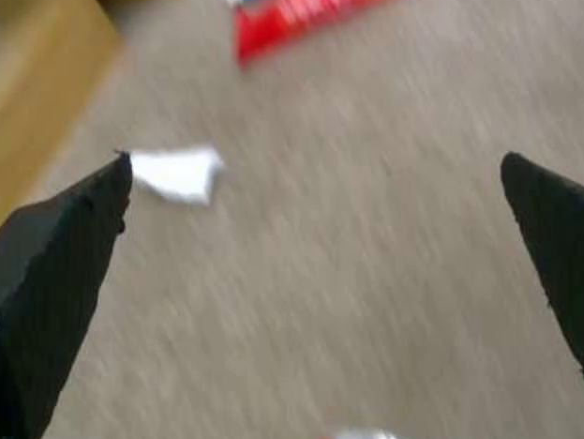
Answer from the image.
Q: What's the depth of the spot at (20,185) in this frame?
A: Somewhere near 62.0 centimeters.
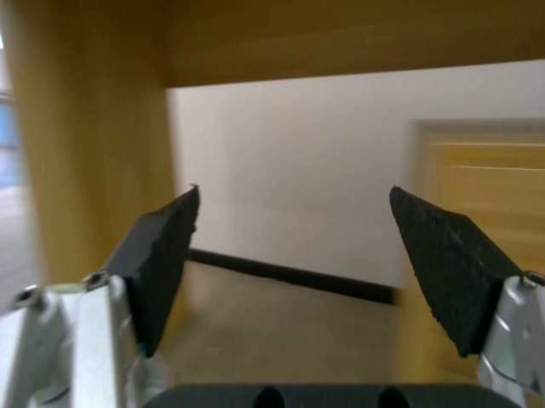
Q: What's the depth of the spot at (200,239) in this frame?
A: Somewhere near 122.9 centimeters.
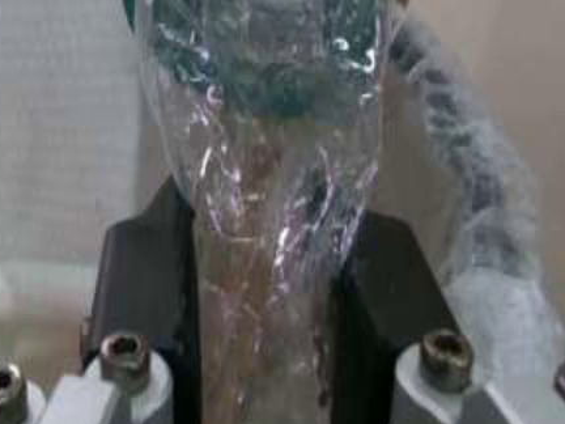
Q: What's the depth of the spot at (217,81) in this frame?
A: Somewhere near 10.8 centimeters.
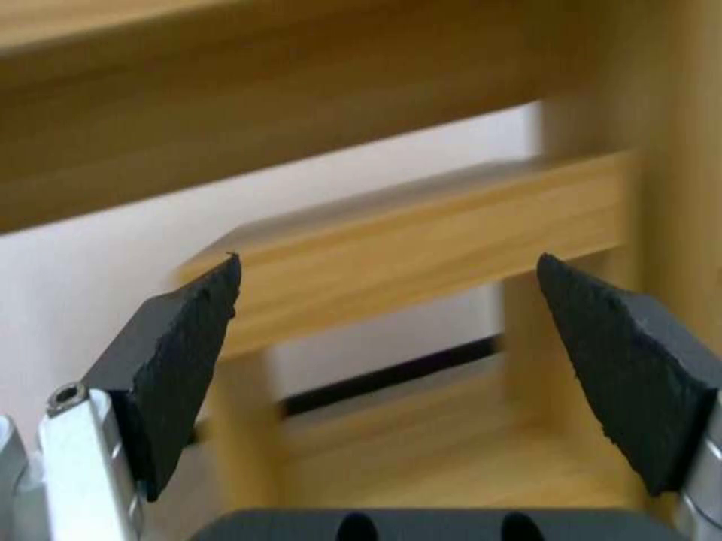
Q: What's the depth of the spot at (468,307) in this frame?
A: Somewhere near 114.5 centimeters.
